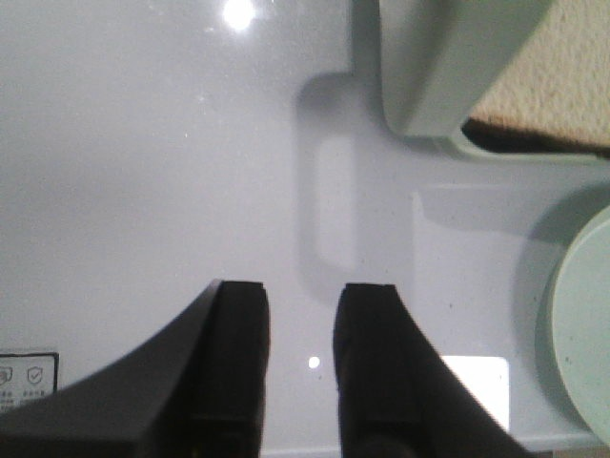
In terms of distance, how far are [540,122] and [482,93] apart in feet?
0.403

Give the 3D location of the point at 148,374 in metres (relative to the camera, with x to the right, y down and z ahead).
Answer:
(-0.025, 0.027, 0.076)

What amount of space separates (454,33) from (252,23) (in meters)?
0.243

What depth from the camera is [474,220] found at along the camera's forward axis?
1.123 feet

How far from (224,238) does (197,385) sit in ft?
0.816

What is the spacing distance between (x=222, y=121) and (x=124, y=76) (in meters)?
0.076

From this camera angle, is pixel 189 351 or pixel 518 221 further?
pixel 518 221

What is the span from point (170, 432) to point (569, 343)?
33.9 cm

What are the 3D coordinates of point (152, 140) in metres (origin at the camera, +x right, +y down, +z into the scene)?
(-0.108, -0.047, 0.332)

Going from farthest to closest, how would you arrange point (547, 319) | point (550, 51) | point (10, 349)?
point (547, 319), point (10, 349), point (550, 51)

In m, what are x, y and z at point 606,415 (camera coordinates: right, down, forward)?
(0.209, 0.145, 0.327)

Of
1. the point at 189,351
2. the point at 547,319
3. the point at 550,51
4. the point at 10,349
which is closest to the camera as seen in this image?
the point at 189,351

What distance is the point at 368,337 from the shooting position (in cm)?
9.3

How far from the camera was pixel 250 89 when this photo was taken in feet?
1.122

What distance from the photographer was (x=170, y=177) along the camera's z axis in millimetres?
330

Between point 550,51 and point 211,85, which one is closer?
point 550,51

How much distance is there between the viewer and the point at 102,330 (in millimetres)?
313

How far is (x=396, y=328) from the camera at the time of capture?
97 millimetres

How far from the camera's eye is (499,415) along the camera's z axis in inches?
12.89

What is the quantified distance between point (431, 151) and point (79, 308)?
0.269 meters

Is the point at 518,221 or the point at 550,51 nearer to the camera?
the point at 550,51

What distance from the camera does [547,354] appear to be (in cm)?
33.5

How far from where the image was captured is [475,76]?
161 mm
